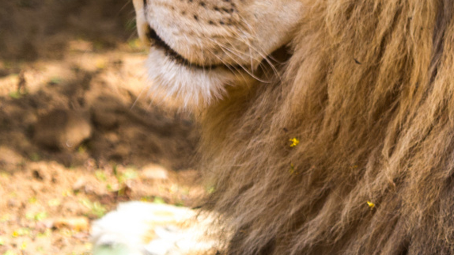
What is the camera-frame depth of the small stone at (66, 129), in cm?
947.7
